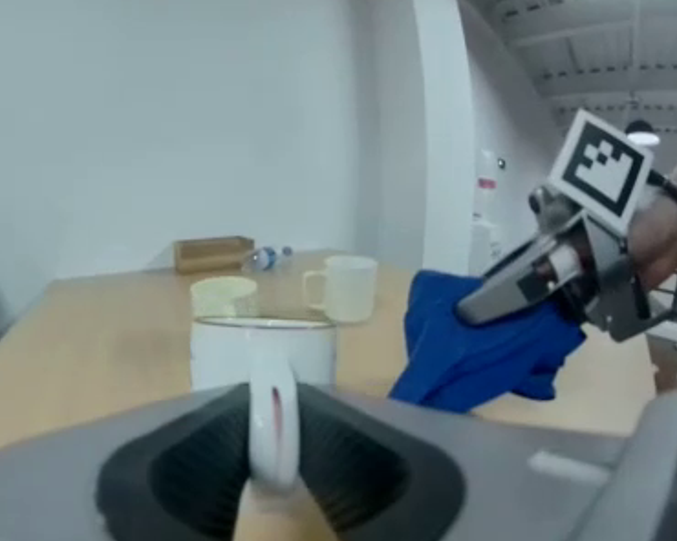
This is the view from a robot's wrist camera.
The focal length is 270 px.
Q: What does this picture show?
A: A gripper holds a white mug by its handle over a wooden table, while another gripper on the right holds a blue cloth.
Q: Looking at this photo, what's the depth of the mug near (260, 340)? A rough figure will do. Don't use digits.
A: Four inches
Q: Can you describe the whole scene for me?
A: A light wooden table stands against a pale wall, with pale cups, a clear plastic bottle lying on its side and a brown box towards the back. In the foreground, dark gripper fingers pinch the handle of a white mug. On the right, a second gripper with a black-and-white square marker on it holds a blue cloth.
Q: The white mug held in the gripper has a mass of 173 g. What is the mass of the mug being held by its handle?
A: 173 g
